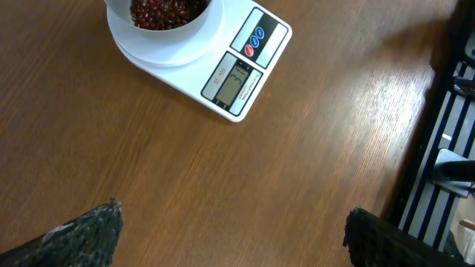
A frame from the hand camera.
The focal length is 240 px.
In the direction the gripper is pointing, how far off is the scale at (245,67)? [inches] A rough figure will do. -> 10 inches
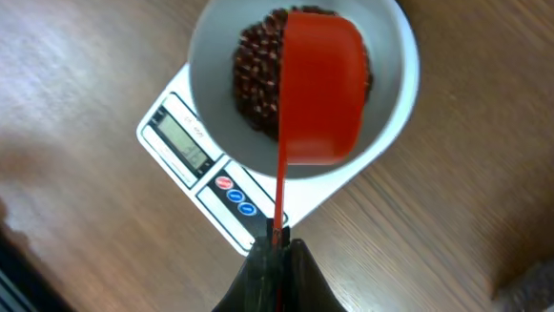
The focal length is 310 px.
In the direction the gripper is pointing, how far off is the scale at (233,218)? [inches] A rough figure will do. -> 5 inches
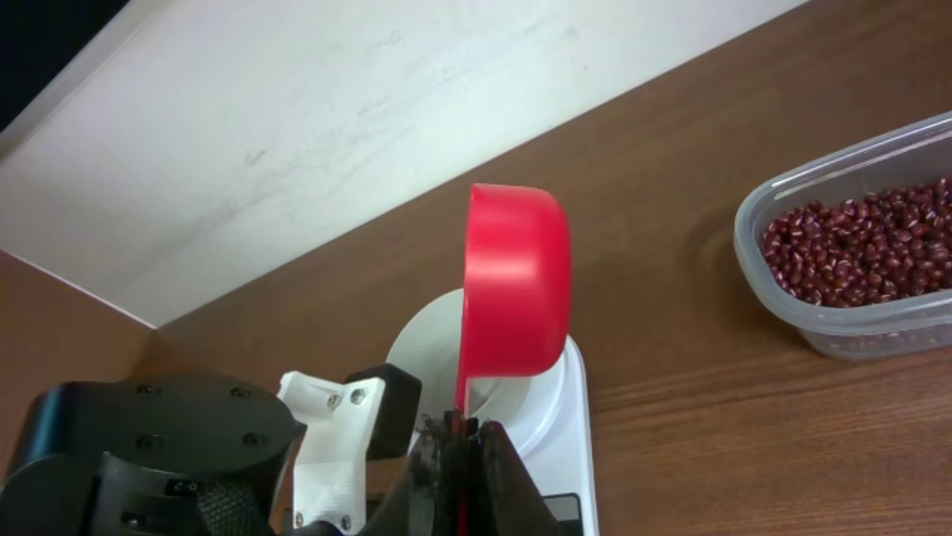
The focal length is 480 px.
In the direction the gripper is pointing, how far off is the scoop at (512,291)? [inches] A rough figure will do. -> 1 inch
